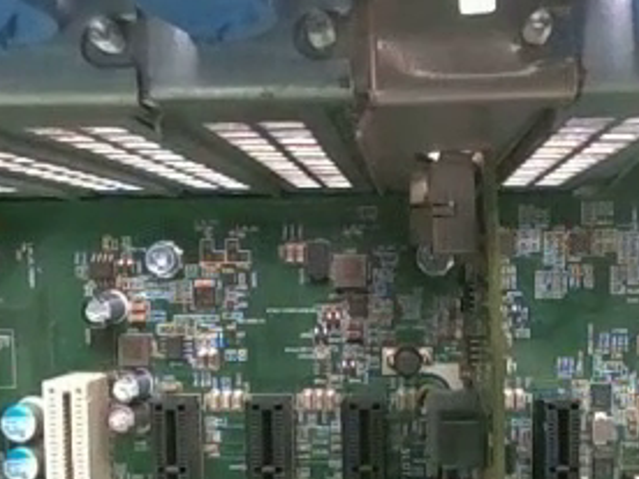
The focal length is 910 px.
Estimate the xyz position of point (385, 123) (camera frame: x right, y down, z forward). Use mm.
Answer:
(7, -13, 102)

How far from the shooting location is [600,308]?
7.56 inches

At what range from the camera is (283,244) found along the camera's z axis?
200 millimetres

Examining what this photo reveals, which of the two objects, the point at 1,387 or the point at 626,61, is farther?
the point at 1,387

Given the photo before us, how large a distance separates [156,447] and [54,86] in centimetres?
12.1

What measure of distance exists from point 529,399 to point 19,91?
13.3 cm

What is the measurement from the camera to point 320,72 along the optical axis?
9.0cm

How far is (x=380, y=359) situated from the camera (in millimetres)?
197

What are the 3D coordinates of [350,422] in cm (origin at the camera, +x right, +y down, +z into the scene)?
(0.7, 3.9, 19.1)

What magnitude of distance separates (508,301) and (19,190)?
10.3cm

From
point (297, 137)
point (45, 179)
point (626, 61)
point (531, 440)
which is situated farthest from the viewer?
point (531, 440)

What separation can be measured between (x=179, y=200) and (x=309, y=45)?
0.386ft

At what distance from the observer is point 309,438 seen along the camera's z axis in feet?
0.649

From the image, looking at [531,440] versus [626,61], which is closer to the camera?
[626,61]

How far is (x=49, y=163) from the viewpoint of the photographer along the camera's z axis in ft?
0.452

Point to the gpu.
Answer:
(473,470)

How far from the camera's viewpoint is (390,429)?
0.196 meters

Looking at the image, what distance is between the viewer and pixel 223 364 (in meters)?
0.200
